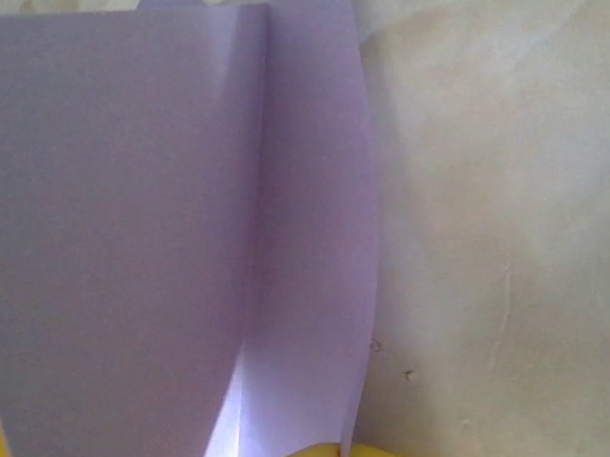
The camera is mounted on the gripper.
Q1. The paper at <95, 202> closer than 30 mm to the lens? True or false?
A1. False

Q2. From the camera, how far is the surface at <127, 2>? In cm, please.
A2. ~13.9 cm

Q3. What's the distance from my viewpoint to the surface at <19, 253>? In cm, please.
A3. ~6.2 cm

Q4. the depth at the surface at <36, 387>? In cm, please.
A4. ~6.7 cm

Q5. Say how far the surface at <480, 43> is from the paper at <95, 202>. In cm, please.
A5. ~5.7 cm

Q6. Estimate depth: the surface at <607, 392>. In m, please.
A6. ~0.067 m

